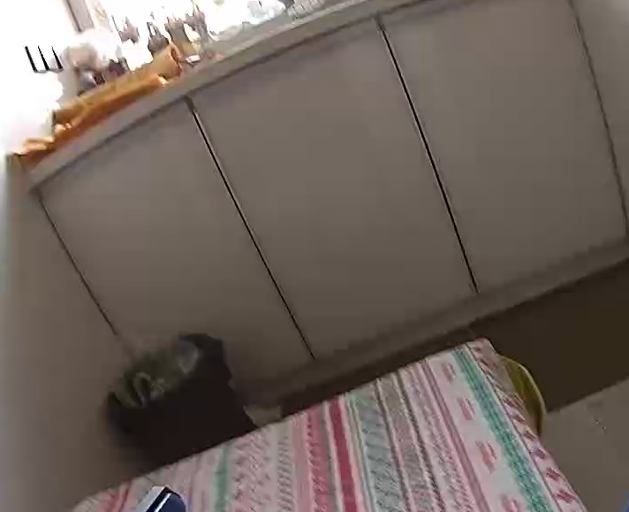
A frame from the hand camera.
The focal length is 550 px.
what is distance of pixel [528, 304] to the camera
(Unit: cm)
121.4 cm.
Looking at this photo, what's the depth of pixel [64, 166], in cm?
108.7 cm.
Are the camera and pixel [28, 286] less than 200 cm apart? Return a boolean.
True
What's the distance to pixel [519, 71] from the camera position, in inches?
40.4 in.
